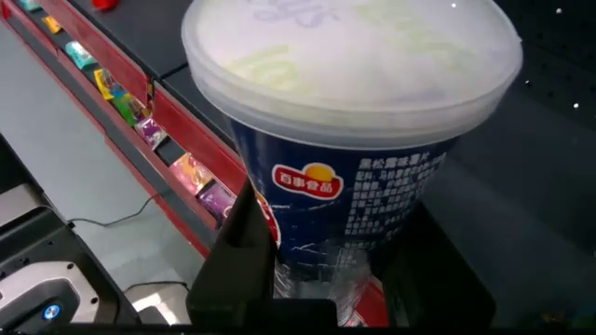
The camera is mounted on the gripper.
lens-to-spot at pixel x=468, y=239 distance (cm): 24.4
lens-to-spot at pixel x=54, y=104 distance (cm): 143.0
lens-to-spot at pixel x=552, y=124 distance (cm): 32.0
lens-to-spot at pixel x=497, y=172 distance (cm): 28.2
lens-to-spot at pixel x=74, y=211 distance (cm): 120.5
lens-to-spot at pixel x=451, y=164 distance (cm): 28.5
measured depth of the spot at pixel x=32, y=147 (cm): 132.5
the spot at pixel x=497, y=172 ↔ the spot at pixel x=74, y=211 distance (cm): 141.7
